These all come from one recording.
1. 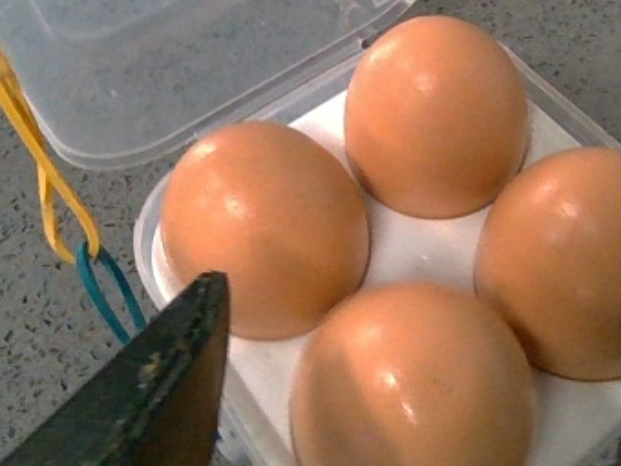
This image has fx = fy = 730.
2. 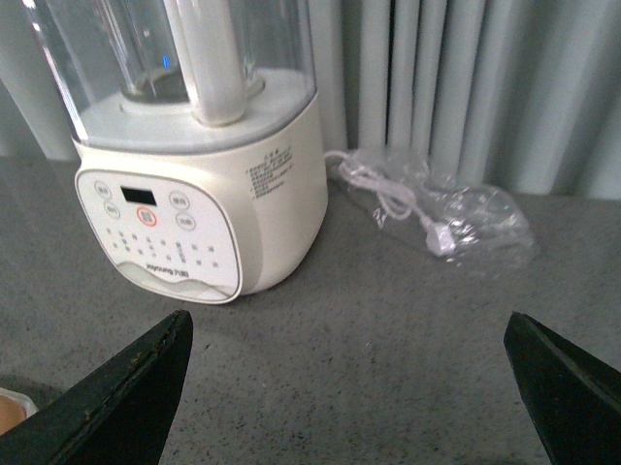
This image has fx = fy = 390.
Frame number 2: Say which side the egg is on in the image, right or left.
Left.
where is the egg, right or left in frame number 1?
Right.
